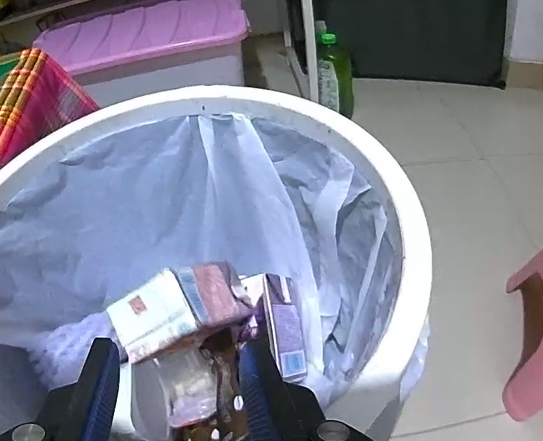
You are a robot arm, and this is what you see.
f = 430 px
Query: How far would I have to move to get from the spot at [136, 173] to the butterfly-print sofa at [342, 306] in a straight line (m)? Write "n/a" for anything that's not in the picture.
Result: n/a
Query: How far does the camera sit from the white trash bin at [412, 222] (m)? Write "n/a" for anything that's not in the picture.
Result: roughly 0.17 m
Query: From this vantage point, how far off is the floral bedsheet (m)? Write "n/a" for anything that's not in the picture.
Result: n/a
